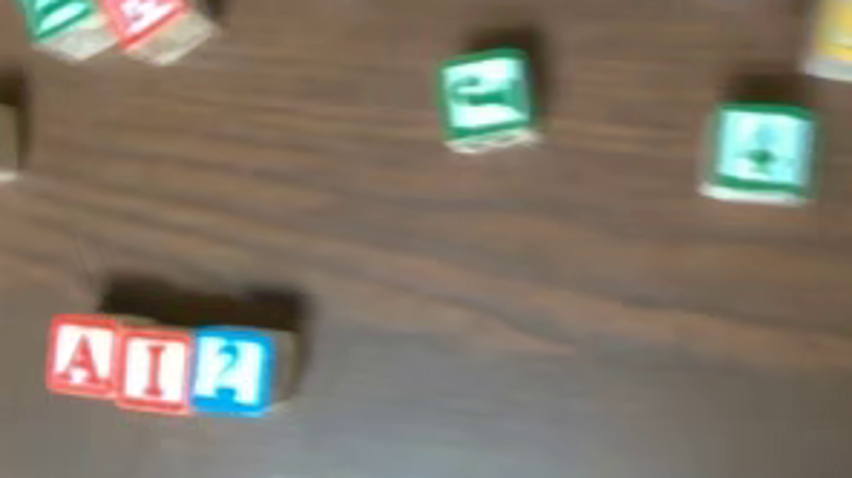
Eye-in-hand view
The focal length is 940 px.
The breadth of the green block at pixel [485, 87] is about 3.2 cm.
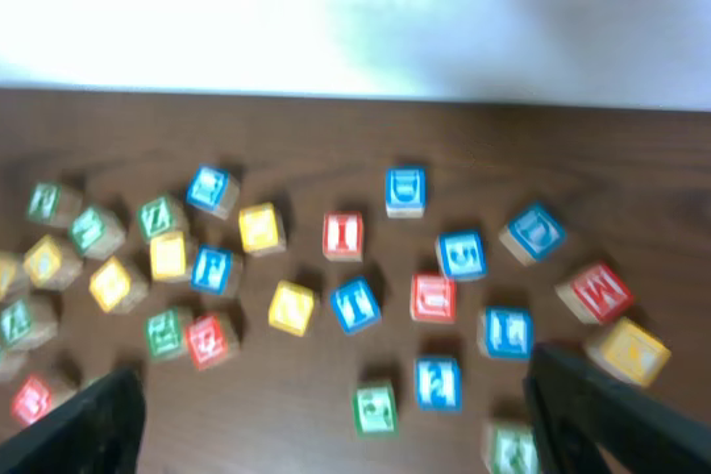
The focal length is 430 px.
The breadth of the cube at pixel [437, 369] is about 3.0 cm.
